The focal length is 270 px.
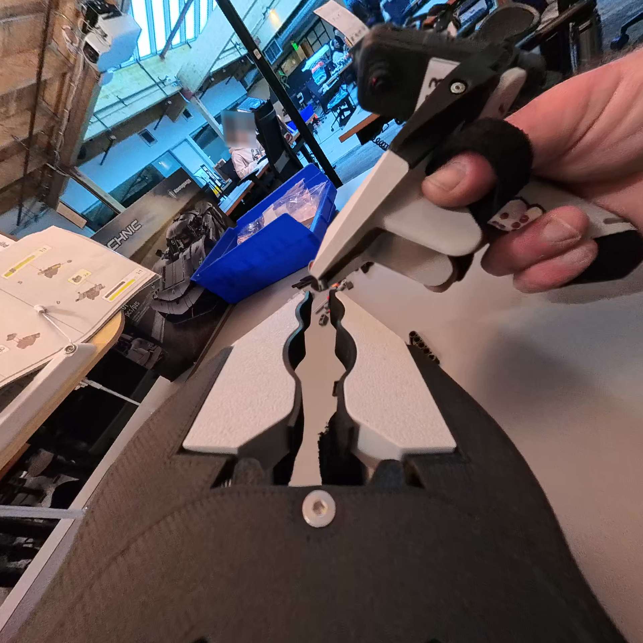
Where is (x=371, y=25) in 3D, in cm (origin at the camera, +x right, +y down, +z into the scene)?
(33.9, -201.9, 183.8)

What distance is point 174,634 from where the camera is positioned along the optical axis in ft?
0.120

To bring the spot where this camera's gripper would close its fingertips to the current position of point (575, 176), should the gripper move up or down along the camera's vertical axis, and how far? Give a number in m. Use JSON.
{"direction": "up", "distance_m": 0.053}

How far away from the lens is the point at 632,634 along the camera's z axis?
4.02 inches

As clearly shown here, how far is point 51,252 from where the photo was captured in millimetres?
382

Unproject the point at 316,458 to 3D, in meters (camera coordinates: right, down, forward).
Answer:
(-0.004, 0.118, 0.232)

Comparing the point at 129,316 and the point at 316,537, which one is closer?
the point at 316,537

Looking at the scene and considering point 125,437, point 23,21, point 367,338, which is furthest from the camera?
point 23,21

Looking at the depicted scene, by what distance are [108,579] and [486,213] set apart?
0.162 metres

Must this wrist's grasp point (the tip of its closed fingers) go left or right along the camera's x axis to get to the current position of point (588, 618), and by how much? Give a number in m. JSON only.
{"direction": "right", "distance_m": 0.040}

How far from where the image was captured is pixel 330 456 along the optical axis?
222 millimetres

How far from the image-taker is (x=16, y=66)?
10.903 feet

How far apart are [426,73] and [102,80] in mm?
5762

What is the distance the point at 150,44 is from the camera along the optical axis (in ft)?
15.321

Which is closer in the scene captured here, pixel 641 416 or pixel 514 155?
pixel 514 155

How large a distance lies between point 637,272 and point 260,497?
25.7cm

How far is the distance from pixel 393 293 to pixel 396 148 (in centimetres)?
19.8

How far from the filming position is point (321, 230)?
46.2 cm

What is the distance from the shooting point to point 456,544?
0.147 feet

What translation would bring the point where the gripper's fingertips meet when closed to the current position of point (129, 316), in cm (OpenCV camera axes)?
(-33.0, 0.8, 31.2)

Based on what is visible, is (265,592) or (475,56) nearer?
(265,592)

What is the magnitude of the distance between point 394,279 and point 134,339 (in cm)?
45.4

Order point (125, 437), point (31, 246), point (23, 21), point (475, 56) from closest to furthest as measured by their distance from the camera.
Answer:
point (475, 56) → point (31, 246) → point (125, 437) → point (23, 21)

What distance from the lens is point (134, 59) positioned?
15.621ft

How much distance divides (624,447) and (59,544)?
676 mm

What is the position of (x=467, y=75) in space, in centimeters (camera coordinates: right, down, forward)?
(6.3, -10.7, 11.7)

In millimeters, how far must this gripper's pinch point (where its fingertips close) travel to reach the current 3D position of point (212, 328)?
495
